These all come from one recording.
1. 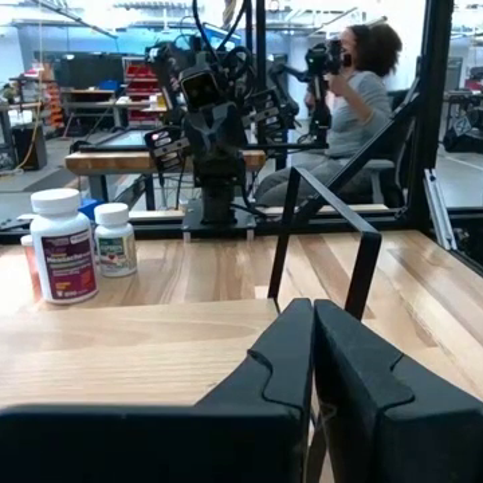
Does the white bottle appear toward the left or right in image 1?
Left.
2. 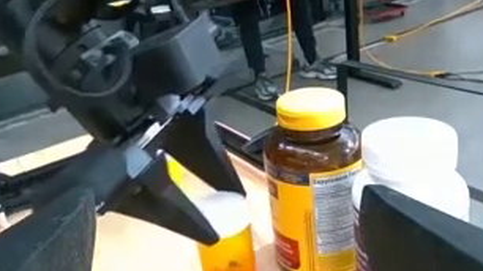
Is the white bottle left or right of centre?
Right.
